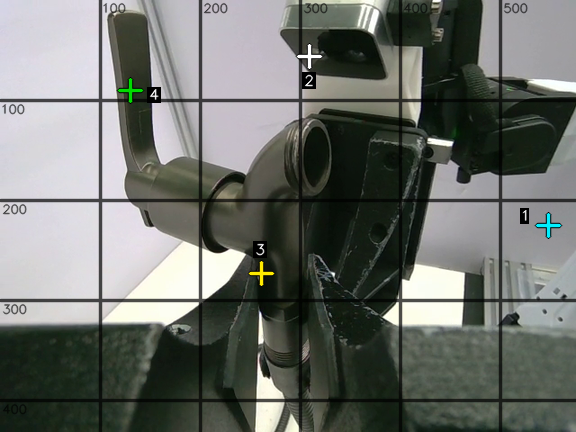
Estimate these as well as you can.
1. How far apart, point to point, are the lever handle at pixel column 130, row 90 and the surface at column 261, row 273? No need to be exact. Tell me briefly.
Approximately 8 cm.
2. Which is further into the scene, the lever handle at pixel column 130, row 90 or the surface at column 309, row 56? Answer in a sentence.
My answer is the surface at column 309, row 56.
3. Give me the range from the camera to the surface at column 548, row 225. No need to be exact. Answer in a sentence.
I'd say 68 cm.
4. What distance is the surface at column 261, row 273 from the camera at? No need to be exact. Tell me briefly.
12 cm or so.
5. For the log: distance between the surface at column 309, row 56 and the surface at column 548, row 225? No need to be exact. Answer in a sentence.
They're about 72 cm apart.
